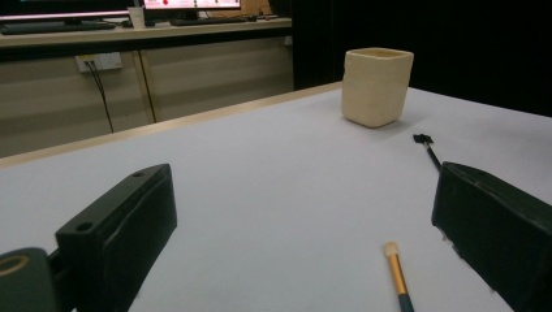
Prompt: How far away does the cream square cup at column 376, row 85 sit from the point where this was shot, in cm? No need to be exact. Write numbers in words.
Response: Forty-one centimetres

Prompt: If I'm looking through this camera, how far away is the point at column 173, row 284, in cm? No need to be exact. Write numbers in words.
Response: Twenty-one centimetres

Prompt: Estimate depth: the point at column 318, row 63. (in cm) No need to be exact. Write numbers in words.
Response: One hundred forty centimetres

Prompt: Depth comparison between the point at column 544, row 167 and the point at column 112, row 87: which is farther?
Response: The point at column 112, row 87

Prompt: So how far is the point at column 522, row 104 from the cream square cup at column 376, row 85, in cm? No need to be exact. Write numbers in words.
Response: Sixty centimetres

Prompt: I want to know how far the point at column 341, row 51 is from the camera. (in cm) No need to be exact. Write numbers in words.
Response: One hundred twenty-nine centimetres

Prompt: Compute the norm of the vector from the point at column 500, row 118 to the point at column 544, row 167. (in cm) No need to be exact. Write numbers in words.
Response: Seventeen centimetres

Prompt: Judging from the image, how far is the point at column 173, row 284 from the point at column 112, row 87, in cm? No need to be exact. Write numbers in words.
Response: One hundred thirty-eight centimetres

